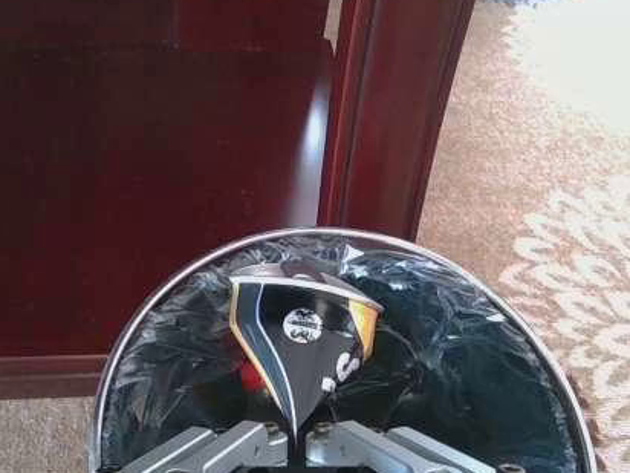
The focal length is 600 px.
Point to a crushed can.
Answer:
(305, 335)

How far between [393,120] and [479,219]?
1.253 ft

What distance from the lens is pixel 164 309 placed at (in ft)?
0.991

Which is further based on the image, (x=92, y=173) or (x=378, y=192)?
(x=92, y=173)

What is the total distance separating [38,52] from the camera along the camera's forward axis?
0.708 m

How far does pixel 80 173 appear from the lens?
1.969 ft

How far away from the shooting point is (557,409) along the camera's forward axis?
0.296m

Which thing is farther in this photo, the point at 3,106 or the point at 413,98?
the point at 3,106

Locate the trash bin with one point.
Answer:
[465, 366]

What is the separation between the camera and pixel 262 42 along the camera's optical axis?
29.36 inches

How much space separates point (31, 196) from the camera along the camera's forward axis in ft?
1.882

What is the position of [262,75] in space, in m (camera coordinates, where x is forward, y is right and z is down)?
(0.732, -0.065, -0.193)

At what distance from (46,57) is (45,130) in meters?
0.127

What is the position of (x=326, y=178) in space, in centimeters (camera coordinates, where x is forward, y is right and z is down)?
(43.5, 0.7, -4.1)

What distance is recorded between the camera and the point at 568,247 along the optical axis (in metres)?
0.732

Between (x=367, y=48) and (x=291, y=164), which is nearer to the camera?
(x=367, y=48)

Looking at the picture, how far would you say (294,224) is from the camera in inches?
23.18

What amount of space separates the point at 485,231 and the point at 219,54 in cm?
38.7

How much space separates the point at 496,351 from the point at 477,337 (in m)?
0.012
